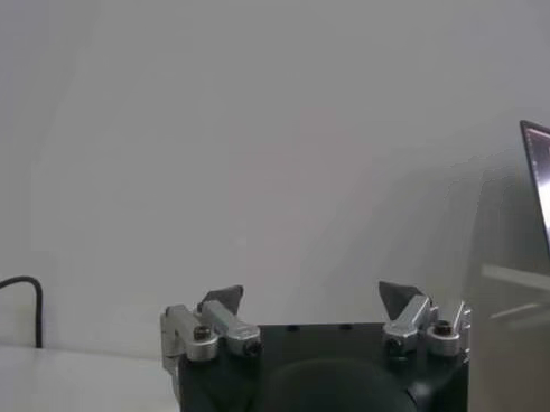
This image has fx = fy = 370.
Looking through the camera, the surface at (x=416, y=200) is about 65.6 cm away.
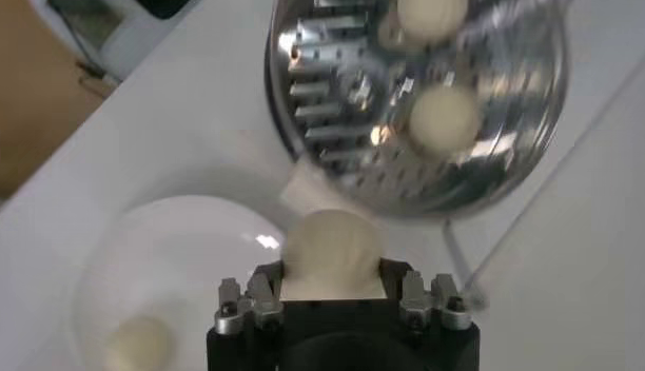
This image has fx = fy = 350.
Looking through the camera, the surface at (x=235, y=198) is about 50.3 cm away.
